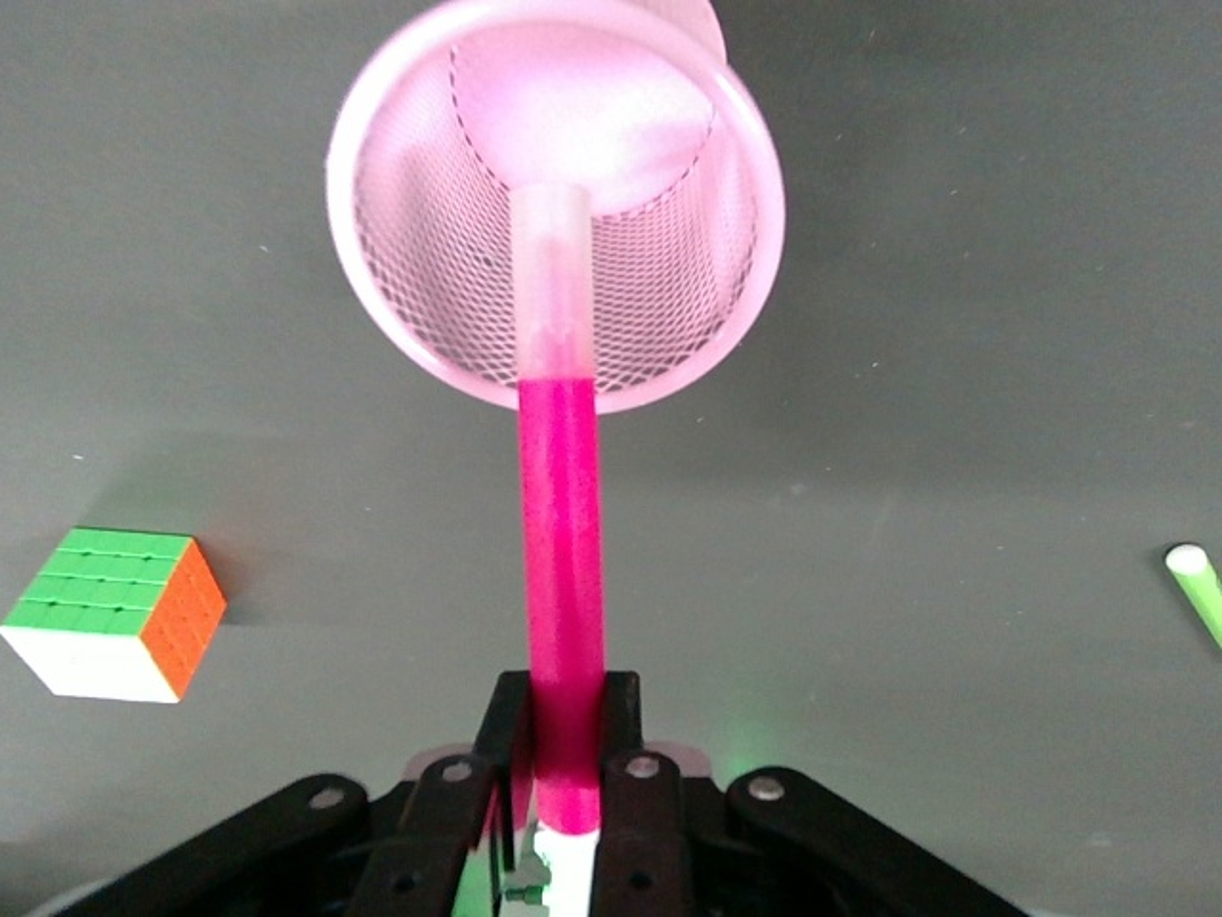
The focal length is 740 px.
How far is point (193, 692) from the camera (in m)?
0.475
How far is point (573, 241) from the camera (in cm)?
13.7
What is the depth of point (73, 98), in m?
0.221
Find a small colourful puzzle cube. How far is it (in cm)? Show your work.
Location: (117, 621)
Endpoints: (106, 698), (119, 532)
Size in pixels = √((119 - 106)² + (698 - 532)²) = 167 px
Actual size ≈ 8.1 cm
Distance = focal length × actual size / size in pixels = 740 × 8.1 / 167 = 35.9 cm
